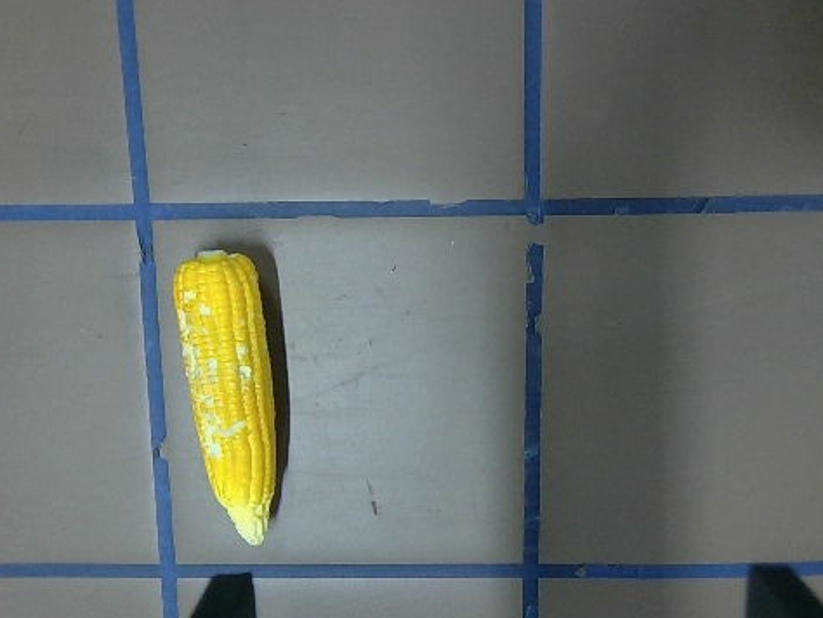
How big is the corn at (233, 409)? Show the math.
Physical size: about 18.4 cm
Opposite edges: (210, 252), (254, 544)
Apparent size = sqrt((254 - 210)^2 + (544 - 252)^2) = 295 px
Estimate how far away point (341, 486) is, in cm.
52.2
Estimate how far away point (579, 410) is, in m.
0.509
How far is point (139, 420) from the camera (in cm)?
51.7
